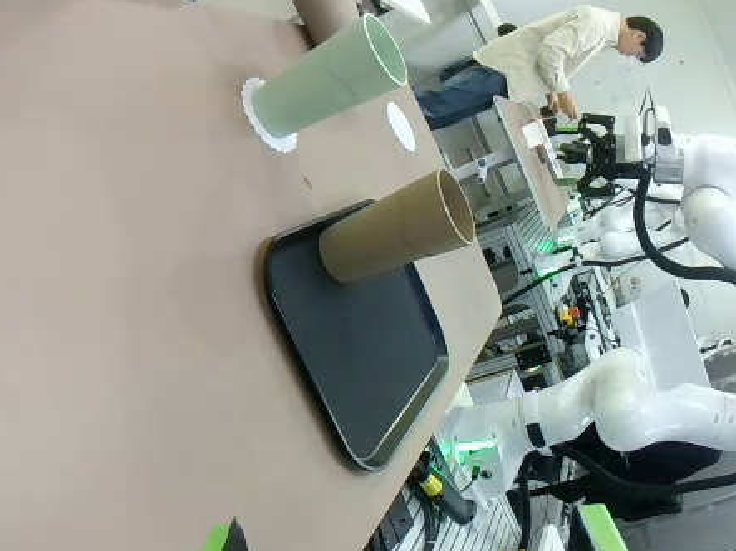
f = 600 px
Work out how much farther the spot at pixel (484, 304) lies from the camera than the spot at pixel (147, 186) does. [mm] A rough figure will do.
661 millimetres behind.
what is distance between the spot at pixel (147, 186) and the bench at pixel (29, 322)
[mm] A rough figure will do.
They're about 170 millimetres apart.
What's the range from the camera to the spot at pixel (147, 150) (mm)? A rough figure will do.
Roughly 482 millimetres from the viewpoint.
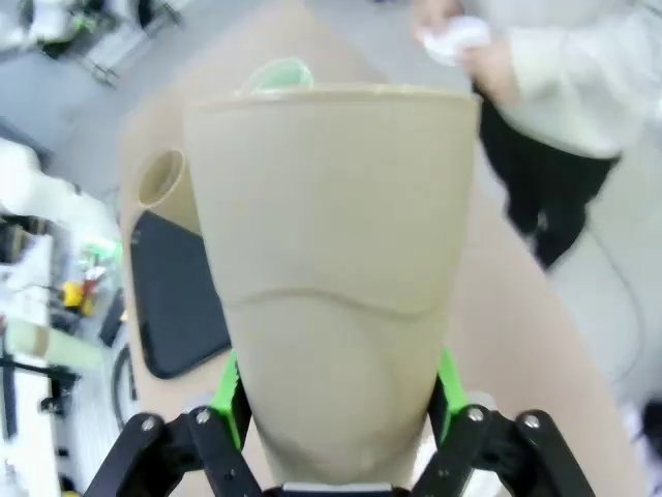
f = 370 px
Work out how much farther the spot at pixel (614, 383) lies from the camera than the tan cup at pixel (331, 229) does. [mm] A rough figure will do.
864 millimetres behind.
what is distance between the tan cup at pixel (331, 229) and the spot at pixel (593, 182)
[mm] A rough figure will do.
They're about 707 millimetres apart.
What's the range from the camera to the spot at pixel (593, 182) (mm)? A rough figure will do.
Roughly 570 millimetres from the viewpoint.
